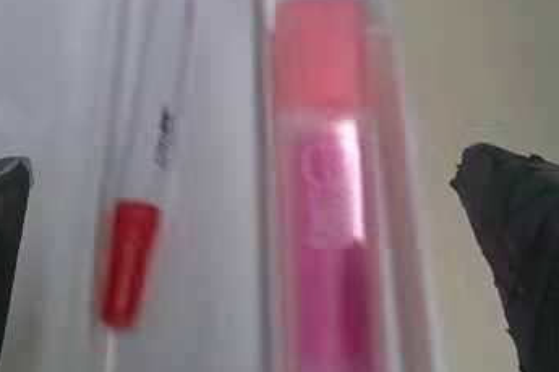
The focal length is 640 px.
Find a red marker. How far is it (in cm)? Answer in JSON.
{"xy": [167, 42], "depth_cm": 20.7}
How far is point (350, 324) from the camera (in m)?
0.159
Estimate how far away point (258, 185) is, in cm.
18.5
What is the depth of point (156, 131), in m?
0.193
